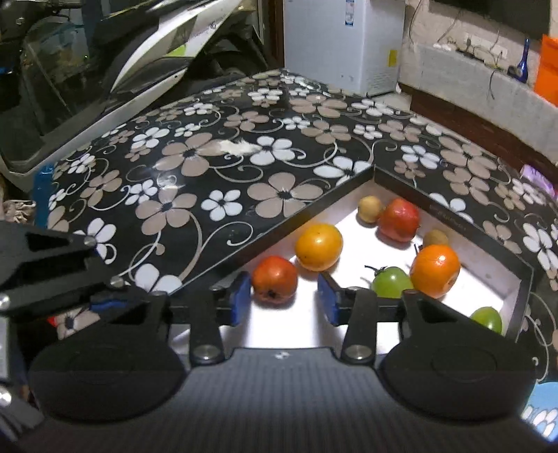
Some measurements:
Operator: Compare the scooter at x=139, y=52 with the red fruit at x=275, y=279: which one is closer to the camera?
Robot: the red fruit
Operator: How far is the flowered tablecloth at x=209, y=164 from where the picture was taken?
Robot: 30.1 centimetres
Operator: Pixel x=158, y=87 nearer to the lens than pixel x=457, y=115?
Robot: yep
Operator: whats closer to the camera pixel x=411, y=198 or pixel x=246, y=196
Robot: pixel x=411, y=198
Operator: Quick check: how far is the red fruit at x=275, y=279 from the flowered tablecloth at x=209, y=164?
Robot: 19.6 centimetres
